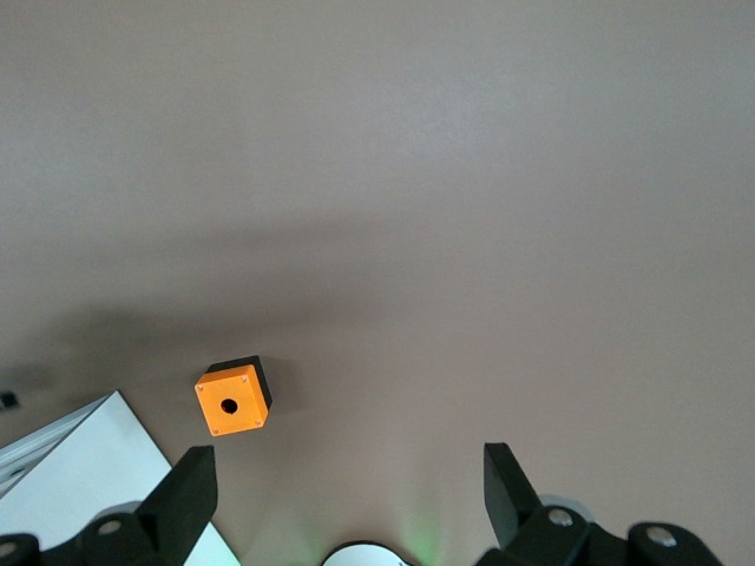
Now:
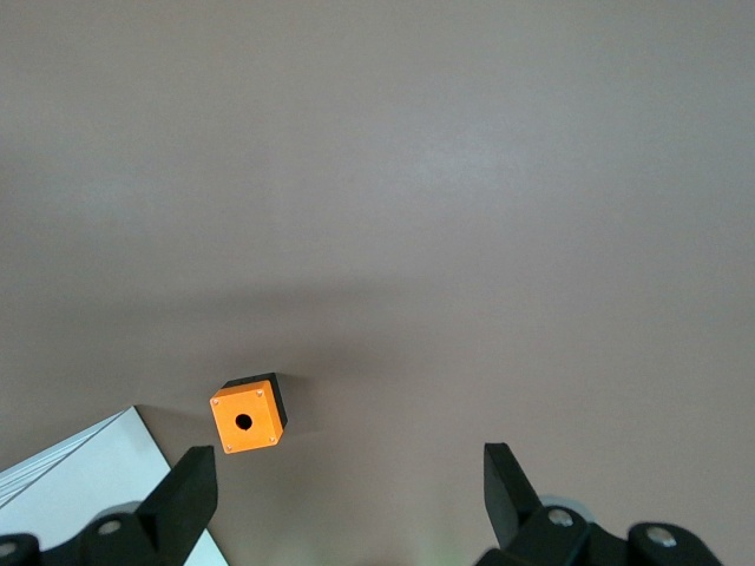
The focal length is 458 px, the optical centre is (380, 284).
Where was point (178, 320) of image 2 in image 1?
[158, 305]
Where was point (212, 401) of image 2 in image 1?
[197, 387]
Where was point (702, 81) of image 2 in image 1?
[685, 62]
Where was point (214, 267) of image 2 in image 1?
[192, 252]
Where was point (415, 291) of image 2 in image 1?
[397, 274]
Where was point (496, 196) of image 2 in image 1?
[477, 179]
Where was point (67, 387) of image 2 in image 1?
[47, 373]
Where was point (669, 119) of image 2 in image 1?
[651, 101]
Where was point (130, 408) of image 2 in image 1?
[113, 393]
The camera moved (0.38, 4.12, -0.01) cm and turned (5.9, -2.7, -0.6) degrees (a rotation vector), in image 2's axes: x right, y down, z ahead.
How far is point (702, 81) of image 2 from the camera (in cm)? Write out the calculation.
Same point in image 1: (685, 62)
Lens distortion: small
Without the rotation = (685, 62) rotated by (-5.9, 2.7, 0.6) degrees = (705, 115)
Disparity in y = 115 - 81 = 34 px
Pixels from centre = 115 - 284 = -169 px
Depth = (focal length * move down - pixels from centre * move ahead) / disparity = (458 * 4.12 - (-169) * (-0.01)) / 34 = (1886.96 - 1.69) / 34 = 1885.27 / 34 = 55.4 cm
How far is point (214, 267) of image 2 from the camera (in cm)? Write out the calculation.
Same point in image 1: (192, 252)
Lens distortion: small
Without the rotation = (192, 252) rotated by (-5.9, 2.7, 0.6) degrees = (217, 298)
Disparity in y = 298 - 267 = 31 px
Pixels from centre = 298 - 284 = 14 px
Depth = (focal length * move down - pixels from centre * move ahead) / disparity = (458 * 4.12 - 14 * (-0.01)) / 31 = (1886.96 - (-0.14)) / 31 = 1887.1 / 31 = 60.9 cm
